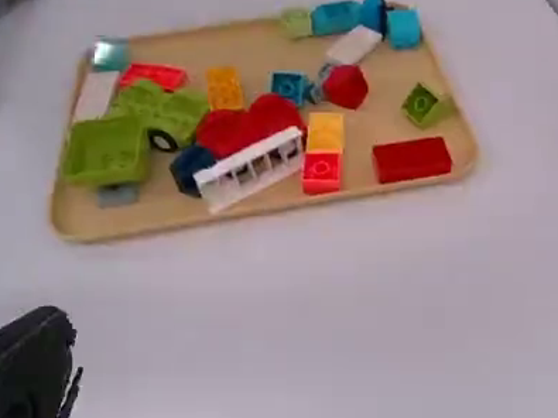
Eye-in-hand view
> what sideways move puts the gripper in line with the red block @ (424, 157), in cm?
7.6 cm to the right
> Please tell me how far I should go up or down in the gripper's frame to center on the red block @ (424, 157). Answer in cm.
15.6 cm down
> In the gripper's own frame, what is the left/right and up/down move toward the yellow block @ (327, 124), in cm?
0.9 cm to the left / 14.3 cm down
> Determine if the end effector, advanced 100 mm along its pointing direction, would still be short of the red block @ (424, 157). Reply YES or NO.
YES
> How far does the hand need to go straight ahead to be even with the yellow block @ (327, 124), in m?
0.391 m
